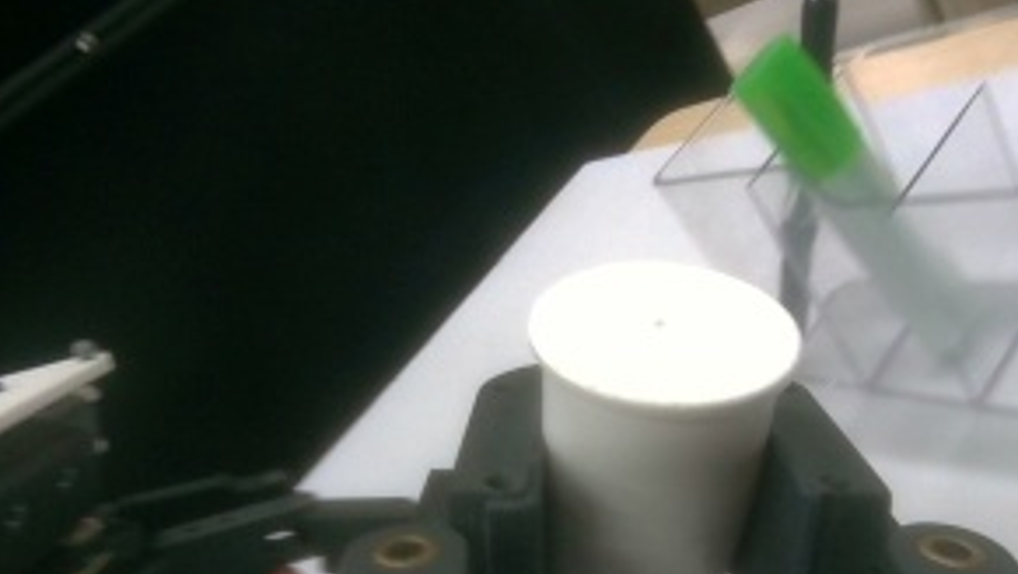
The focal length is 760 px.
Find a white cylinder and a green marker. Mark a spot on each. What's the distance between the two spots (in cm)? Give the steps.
White cylinder: at (666, 344), depth ≈ 7.9 cm
Green marker: at (785, 92), depth ≈ 22.1 cm
Difference in the image plane ≈ 9.5 cm
Depth difference = 22.1 − 7.9 = 14.2 cm
Distance = √(difference in the image plane² + depth difference²) = √(9.5² + 14.2²) = 17.1 cm
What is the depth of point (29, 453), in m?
0.21
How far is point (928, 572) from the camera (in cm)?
6.5
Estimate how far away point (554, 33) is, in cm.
133.3
